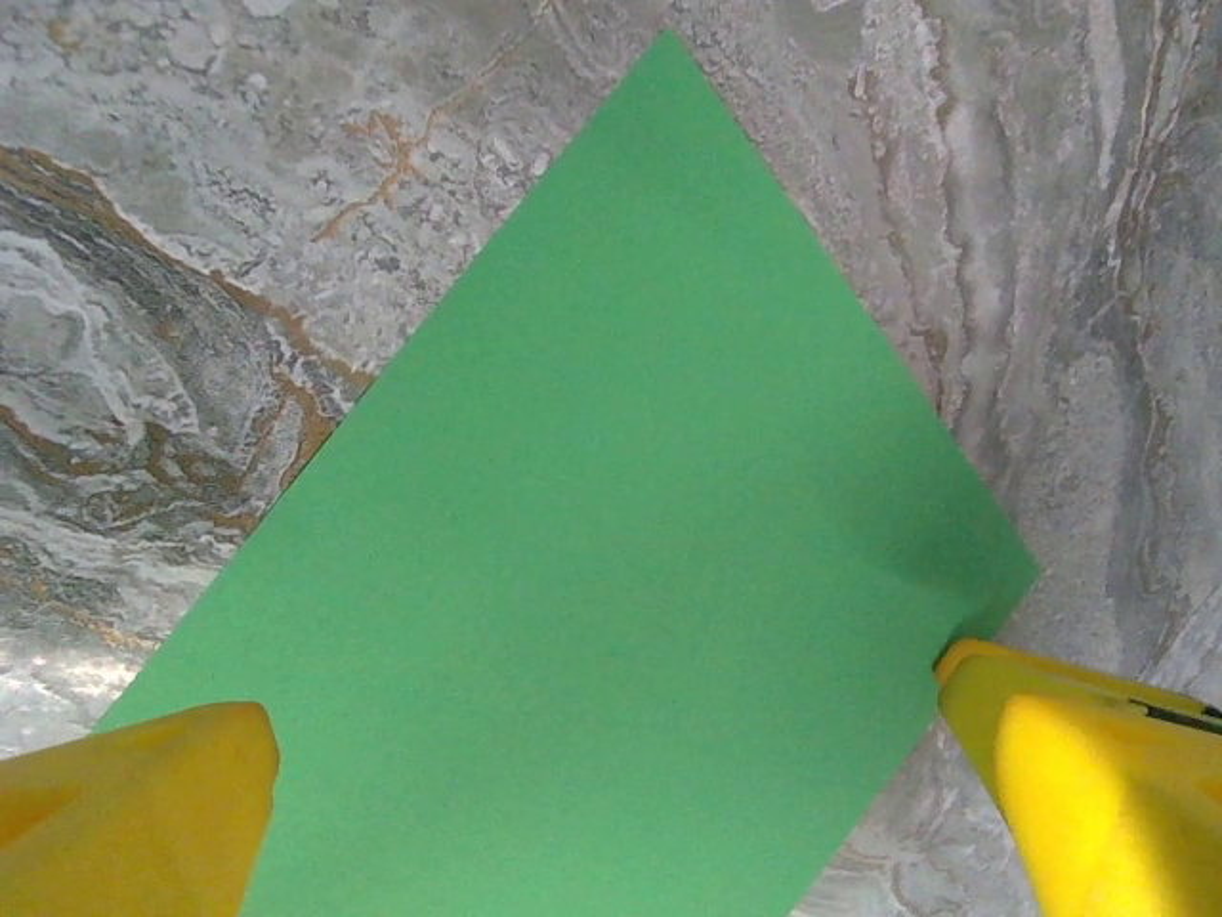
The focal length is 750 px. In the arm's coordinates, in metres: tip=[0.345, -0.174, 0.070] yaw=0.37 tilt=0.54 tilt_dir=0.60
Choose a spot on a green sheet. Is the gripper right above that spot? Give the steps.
Green sheet: pixel (587, 625)
Spot straight below the gripper: (483, 571)
Offset right in the picture: about 0.021 m
Offset up in the picture: about -0.019 m
Picture right, in the arm's axes = (cos(yaw), sin(yaw)) = (cos(0.37), sin(0.37)) = (0.932, 0.362)
Picture up, in the arm's axes = (-sin(yaw), cos(yaw)) = (-0.362, 0.932)
Move = offset right * picture right + offset up * picture up = 0.021 * (0.932, 0.362) + (-0.019) * (-0.362, 0.932) = (0.026, -0.010) m
Goal = tip + move = (0.345, -0.174) + (0.026, -0.010) = (0.371, -0.184) m
Distance to move = sqrt(0.026^2 + (-0.010)^2) = 0.028 m
Lined up (within 0.02 m)? 0.028 >= 0.02, so no
